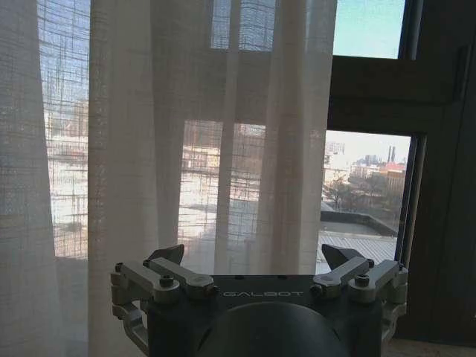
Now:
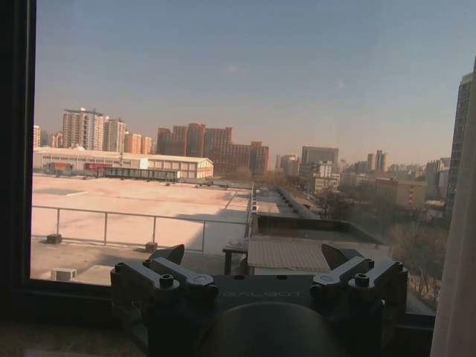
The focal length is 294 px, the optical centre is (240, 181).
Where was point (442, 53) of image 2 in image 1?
out of view
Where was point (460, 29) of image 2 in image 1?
out of view
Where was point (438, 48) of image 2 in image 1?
out of view
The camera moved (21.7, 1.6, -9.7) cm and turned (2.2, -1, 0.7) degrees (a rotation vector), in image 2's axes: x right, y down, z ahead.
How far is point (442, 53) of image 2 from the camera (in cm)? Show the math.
Match in image 1: out of view, so can't triangulate
Depth ≈ 64.4 cm
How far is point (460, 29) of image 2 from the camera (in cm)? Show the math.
Match in image 1: out of view, so can't triangulate
Depth ≈ 62.5 cm
